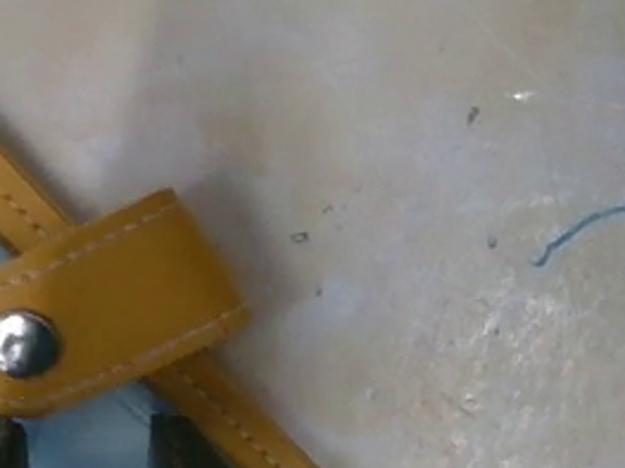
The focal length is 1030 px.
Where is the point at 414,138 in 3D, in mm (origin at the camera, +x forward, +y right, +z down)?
(148, 13, -13)

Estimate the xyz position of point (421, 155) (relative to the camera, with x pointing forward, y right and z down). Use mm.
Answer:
(149, 14, -11)

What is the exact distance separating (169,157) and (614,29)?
6.2 cm

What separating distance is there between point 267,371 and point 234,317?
0.054 ft

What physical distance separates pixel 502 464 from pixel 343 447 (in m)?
0.023

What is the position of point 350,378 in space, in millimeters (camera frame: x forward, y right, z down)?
(153, 5, 21)

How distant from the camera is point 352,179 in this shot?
0.149m

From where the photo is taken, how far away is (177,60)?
14.5 cm

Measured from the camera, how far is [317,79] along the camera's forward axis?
0.146 meters

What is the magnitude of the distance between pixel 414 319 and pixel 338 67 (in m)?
0.037

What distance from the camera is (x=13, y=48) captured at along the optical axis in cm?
14.4

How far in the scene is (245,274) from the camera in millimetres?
151

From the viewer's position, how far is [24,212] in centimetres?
14.5

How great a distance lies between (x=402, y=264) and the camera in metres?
0.151

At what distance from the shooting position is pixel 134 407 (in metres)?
0.148

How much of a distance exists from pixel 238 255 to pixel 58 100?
0.034 m

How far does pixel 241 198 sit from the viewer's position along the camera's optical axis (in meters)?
0.149
